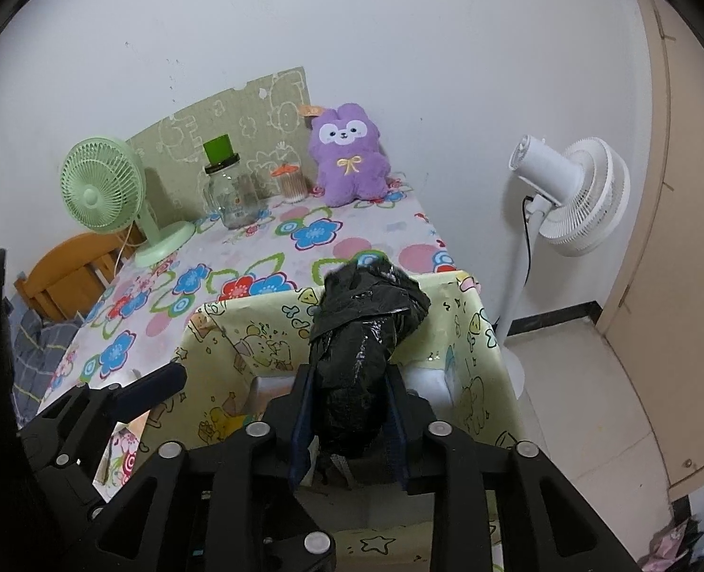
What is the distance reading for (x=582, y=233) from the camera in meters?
0.425

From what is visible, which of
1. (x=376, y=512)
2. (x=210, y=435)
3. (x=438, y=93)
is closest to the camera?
(x=376, y=512)

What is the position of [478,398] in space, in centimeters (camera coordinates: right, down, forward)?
(6.6, 5.8, 13.3)

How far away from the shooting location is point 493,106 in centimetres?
52.6

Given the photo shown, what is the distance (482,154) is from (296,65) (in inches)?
18.48

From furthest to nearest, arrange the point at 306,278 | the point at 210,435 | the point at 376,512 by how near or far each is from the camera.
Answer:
the point at 306,278
the point at 210,435
the point at 376,512

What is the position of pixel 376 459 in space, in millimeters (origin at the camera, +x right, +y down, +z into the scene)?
(14, 99, 146)

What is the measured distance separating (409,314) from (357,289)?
0.026 metres

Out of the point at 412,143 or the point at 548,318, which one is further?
the point at 548,318

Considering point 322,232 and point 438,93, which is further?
point 438,93

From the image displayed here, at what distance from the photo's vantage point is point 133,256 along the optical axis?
0.608m

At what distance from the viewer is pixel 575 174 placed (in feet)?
1.432

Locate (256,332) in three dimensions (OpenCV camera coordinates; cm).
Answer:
(-7.1, 3.4, 20.7)

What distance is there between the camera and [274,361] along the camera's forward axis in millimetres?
225

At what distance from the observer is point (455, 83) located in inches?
19.69

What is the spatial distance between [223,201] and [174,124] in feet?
0.895

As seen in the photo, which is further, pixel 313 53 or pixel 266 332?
pixel 313 53

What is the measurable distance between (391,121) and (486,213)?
34.9 cm

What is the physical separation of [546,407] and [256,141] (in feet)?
3.989

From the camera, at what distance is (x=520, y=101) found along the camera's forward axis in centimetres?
50.9

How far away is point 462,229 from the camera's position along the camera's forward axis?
738 millimetres

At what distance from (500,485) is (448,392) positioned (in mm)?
153

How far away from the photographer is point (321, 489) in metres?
0.165
